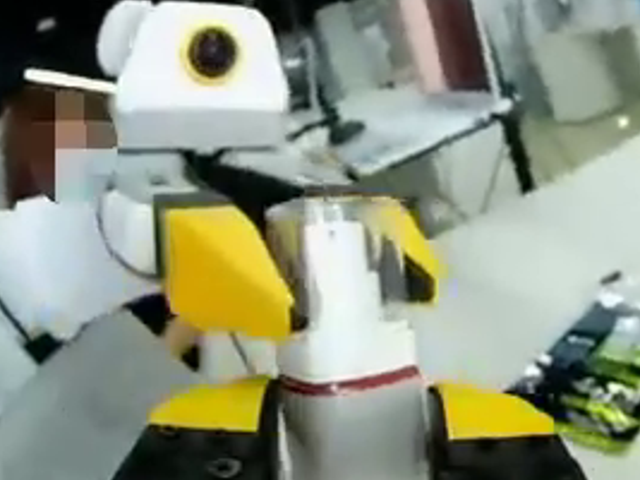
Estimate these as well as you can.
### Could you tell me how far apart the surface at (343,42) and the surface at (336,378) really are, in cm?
531.4 cm.

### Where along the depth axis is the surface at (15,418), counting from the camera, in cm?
23.9 cm.

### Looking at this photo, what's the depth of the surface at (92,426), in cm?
27.0 cm.

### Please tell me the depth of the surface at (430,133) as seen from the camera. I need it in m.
0.771 m.

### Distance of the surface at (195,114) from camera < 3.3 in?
No.

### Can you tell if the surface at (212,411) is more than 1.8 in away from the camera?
Yes.

